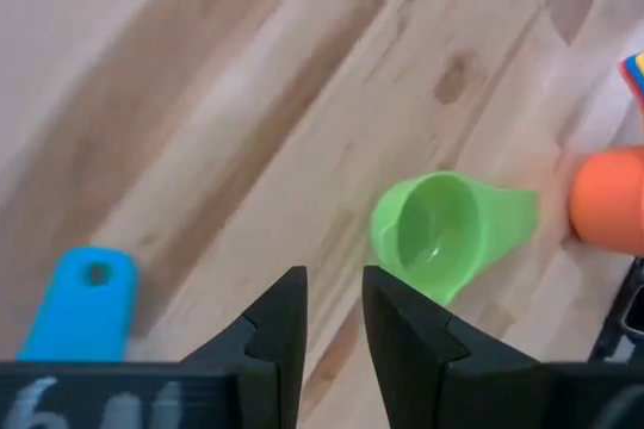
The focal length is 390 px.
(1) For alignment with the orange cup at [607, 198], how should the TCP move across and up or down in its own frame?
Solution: Shift 0.201 meters right and 0.023 meters down.
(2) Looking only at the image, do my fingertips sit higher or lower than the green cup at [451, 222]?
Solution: The fingertips are lower in the image.
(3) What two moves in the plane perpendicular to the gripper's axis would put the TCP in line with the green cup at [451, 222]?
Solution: Go 0.076 meters right and 0.025 meters down.
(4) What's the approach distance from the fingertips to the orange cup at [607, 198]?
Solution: Approx. 0.160 meters.
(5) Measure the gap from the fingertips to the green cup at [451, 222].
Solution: Looks like 0.142 meters.
